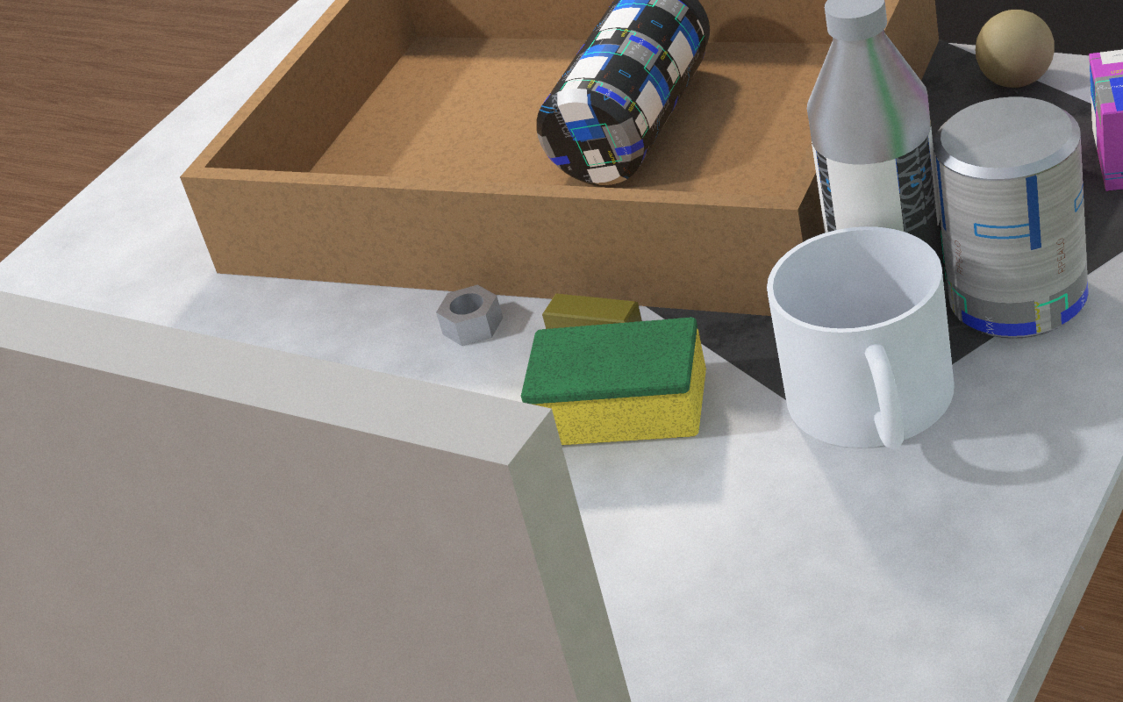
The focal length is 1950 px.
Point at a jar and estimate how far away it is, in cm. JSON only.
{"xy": [622, 88], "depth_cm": 119.8}
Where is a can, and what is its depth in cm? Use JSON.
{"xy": [1012, 216], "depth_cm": 98.7}
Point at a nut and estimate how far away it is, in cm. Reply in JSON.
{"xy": [469, 315], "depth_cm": 113.1}
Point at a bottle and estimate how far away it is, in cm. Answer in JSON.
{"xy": [873, 132], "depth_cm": 98.4}
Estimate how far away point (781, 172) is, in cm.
120.5
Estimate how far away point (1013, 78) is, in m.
1.209
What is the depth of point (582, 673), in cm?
48.0
